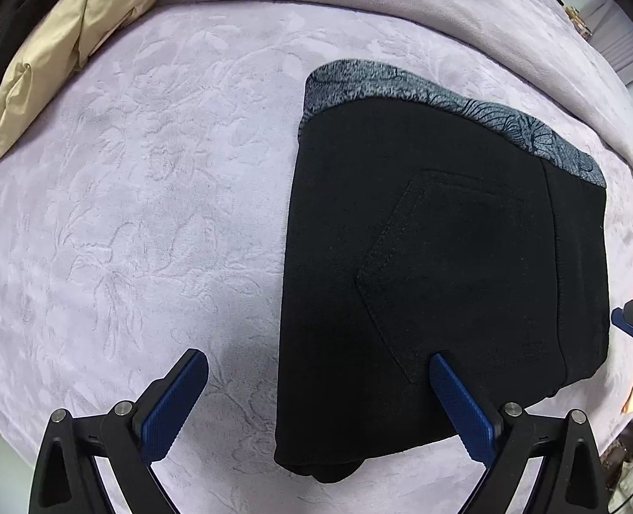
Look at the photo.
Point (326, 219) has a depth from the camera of 119 mm.
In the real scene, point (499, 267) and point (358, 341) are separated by 89 mm, point to point.
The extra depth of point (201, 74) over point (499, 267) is 31 mm.
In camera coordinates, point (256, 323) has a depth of 143 mm.
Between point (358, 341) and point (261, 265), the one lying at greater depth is point (261, 265).
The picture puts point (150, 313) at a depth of 138 mm.
